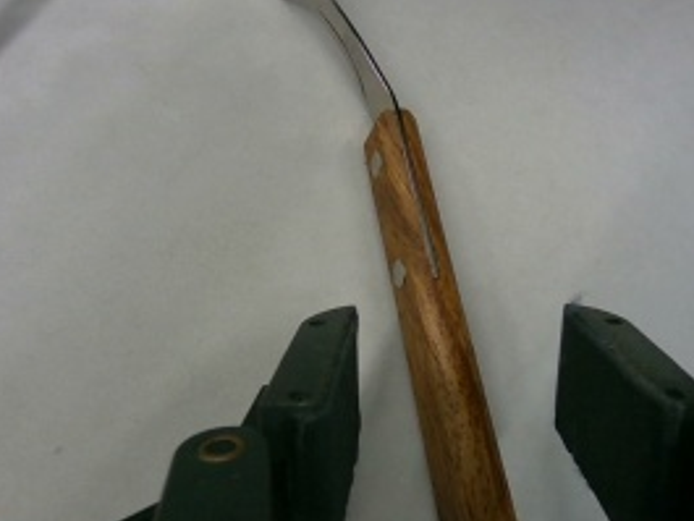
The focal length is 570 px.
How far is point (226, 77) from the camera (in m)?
0.141
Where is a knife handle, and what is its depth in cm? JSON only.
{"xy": [477, 519], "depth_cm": 10.4}
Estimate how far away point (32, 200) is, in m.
0.129
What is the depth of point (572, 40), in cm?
15.2
